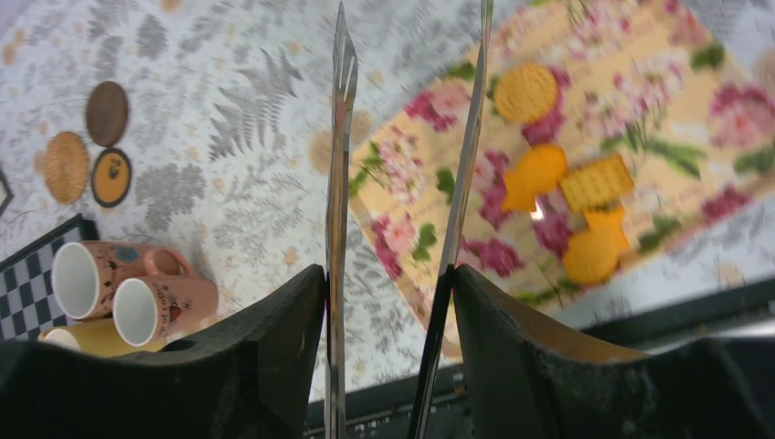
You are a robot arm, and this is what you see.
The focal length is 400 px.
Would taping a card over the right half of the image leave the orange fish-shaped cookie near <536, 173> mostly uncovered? No
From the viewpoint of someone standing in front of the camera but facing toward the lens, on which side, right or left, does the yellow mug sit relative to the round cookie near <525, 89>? Right
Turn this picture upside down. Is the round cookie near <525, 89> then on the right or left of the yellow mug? Left
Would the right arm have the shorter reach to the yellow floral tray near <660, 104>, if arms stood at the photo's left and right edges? Yes
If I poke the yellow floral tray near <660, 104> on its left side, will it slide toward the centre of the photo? No
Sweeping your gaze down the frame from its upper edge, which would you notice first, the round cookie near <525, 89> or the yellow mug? The round cookie
